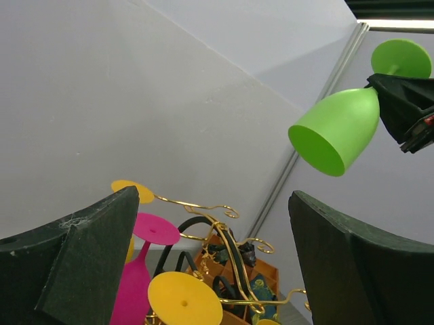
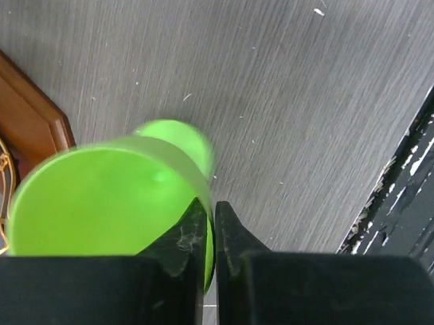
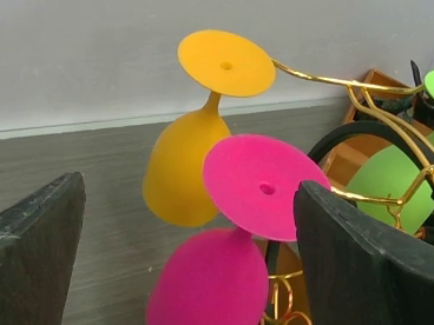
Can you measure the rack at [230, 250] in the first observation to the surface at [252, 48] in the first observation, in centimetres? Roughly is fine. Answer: 57 cm.
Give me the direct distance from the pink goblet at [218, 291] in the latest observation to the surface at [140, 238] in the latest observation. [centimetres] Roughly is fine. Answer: 24 cm.
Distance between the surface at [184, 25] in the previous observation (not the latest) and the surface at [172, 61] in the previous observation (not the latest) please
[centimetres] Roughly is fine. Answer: 3 cm.
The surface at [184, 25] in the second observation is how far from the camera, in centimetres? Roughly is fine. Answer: 26 cm.
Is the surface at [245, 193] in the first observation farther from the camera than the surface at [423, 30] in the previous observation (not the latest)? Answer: Yes.
